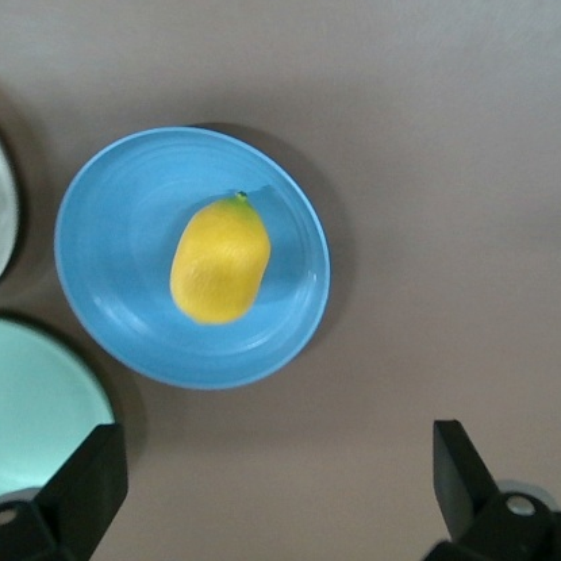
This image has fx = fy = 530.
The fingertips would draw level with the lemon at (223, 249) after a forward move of 16.5 centimetres.
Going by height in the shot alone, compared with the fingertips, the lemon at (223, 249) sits higher.
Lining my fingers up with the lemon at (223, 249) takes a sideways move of 4.4 centimetres left.
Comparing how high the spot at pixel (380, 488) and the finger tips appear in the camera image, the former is lower.
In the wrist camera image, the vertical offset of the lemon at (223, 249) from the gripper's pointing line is 3.4 centimetres up.
